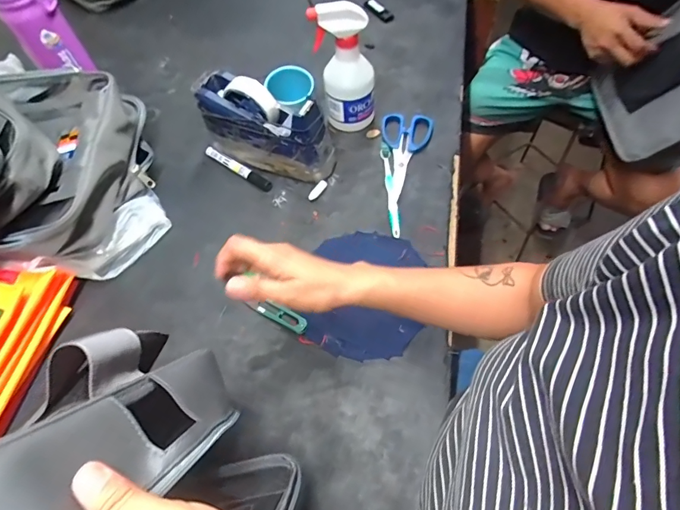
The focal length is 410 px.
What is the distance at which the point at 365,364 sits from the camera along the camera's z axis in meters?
0.486

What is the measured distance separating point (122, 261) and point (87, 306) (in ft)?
0.241

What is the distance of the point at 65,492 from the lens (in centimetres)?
19.3

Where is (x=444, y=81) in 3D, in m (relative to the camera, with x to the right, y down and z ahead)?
(0.190, -0.316, 0.742)

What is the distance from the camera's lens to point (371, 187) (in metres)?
0.624

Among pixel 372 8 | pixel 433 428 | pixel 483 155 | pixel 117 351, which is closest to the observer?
pixel 117 351

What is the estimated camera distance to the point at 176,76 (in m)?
0.798

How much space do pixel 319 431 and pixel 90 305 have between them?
34.1 centimetres

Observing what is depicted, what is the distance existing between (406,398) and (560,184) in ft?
3.548

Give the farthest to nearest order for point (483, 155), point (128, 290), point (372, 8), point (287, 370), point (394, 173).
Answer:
point (483, 155)
point (372, 8)
point (394, 173)
point (128, 290)
point (287, 370)

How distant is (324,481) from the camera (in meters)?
0.420

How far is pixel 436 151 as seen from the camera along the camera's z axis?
2.117 ft

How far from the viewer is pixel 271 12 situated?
832mm

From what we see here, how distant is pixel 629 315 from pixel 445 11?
82.5 cm

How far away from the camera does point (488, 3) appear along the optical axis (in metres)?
1.126

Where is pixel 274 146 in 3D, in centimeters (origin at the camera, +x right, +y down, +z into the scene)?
(-9.6, -15.8, 60.1)

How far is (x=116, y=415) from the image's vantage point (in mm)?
247

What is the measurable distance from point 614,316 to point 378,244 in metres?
0.360

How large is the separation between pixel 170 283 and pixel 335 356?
248 mm

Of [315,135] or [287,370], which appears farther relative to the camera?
[315,135]

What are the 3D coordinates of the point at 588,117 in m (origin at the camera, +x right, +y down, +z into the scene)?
(0.574, -0.318, 0.938)

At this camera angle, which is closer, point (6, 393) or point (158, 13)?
point (6, 393)

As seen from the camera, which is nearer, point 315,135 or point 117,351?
point 117,351
